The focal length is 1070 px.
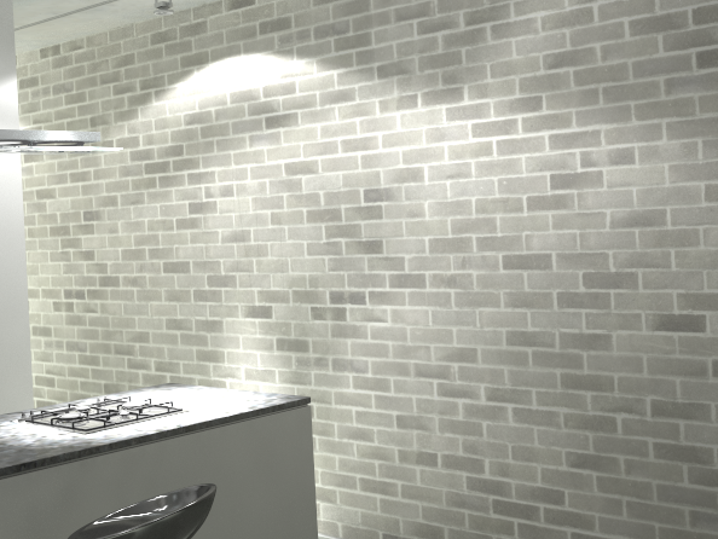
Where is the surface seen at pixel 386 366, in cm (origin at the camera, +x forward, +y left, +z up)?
(546, -13, -49)

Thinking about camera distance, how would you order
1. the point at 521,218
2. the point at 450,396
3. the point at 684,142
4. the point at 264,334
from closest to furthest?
1. the point at 684,142
2. the point at 521,218
3. the point at 450,396
4. the point at 264,334

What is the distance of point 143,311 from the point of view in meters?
6.69

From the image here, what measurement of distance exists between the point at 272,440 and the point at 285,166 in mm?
1983

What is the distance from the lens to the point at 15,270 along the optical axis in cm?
550

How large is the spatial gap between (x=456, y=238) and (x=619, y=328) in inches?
35.4

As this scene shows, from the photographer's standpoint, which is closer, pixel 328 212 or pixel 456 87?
pixel 456 87

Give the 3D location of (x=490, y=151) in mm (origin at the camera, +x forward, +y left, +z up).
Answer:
(4965, -603, 545)

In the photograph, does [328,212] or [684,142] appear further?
[328,212]

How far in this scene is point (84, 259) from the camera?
7059mm

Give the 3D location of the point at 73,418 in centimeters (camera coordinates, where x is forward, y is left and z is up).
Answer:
(399, 107, -56)

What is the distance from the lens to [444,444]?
5258 mm

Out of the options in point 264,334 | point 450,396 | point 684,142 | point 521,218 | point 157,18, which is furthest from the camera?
point 157,18

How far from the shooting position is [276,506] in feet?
14.0

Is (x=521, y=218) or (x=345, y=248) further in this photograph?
(x=345, y=248)

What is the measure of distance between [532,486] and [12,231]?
2.88m

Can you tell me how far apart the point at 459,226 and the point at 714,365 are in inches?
51.9

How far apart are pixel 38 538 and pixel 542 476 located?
2.37 m

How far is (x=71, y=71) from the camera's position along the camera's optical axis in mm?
7014

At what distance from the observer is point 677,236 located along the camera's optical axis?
4.43 meters

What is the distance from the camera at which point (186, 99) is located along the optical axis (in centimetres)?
629

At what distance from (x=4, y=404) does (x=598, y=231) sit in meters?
3.08

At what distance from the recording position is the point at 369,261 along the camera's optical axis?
5477mm
